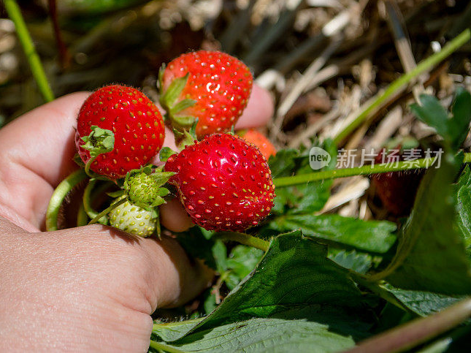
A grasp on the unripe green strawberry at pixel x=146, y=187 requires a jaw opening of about 1.2 centimeters.
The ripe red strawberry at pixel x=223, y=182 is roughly 2.7 centimeters across.
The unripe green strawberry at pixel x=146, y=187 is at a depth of 19.6 centimeters.
